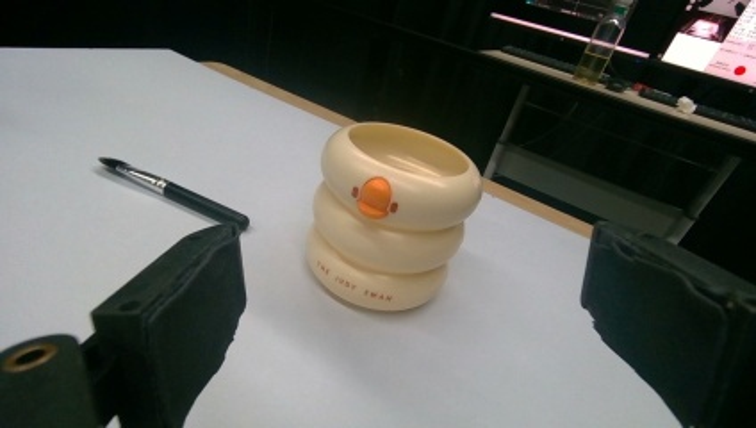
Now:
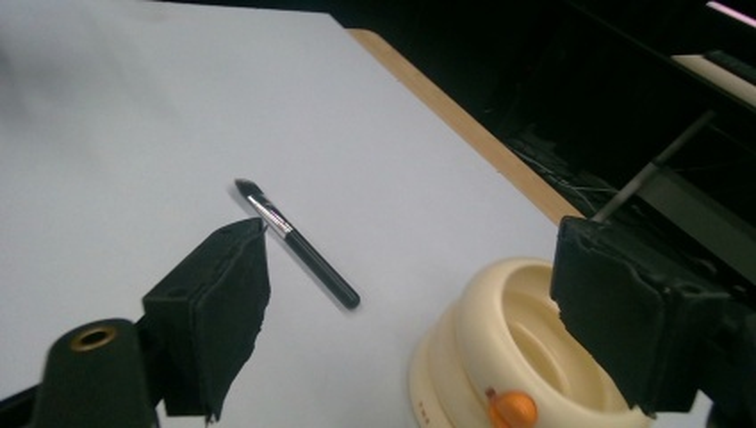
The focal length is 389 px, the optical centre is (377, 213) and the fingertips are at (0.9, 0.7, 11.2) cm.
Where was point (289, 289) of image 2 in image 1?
[176, 226]
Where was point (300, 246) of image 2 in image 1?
[182, 195]
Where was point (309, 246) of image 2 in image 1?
[191, 193]
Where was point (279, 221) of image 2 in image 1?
[152, 180]
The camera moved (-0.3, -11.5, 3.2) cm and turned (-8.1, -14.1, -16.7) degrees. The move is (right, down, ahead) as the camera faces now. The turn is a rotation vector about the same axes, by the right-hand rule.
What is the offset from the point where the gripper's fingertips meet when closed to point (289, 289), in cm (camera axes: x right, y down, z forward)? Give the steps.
In image 1: (176, 226)
Lens distortion: small
Without the rotation = (176, 226) rotated by (8.1, 14.1, 16.7) degrees = (295, 132)
Parallax in y = 132 - 289 = -157 px
Pixels from centre = 132 - 213 = -81 px
Depth = (focal length * move down - pixels from centre * move ahead) / parallax = (389 * (-11.5) - (-81) * 3.2) / (-157) = (-4473.5 - (-259.2)) / (-157) = -4214.3 / (-157) = 26.8 cm
Right of the camera = (x - centre x) * depth / focal length = (289 - 377) * 26.8 / 389 = -6.1 cm
Down from the camera = (y - centre y) * depth / focal length = (289 - 213) * 26.8 / 389 = 5.2 cm
Offset = (right, down, depth) - fingertips = (-6.1, 5.2, 26.8) - (0.9, 0.7, 11.2) = (-7.0, 4.5, 15.6) cm
Would closing now pinch that exact spot? no
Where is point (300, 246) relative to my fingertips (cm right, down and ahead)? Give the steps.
In image 1: (182, 195)
Lens distortion: small
Without the rotation = (182, 195) rotated by (8.1, 14.1, 16.7) degrees = (306, 104)
Parallax in y = 104 - 246 = -142 px
Pixels from centre = 104 - 213 = -109 px
Depth = (focal length * move down - pixels from centre * move ahead) / parallax = (389 * (-11.5) - (-109) * 3.2) / (-142) = (-4473.5 - (-348.8)) / (-142) = -4124.7 / (-142) = 29.0 cm
Right of the camera = (x - centre x) * depth / focal length = (300 - 377) * 29.0 / 389 = -5.7 cm
Down from the camera = (y - centre y) * depth / focal length = (246 - 213) * 29.0 / 389 = 2.5 cm
Offset = (right, down, depth) - fingertips = (-5.7, 2.5, 29.0) - (0.9, 0.7, 11.2) = (-6.6, 1.8, 17.8) cm
Would closing now pinch that exact spot? no
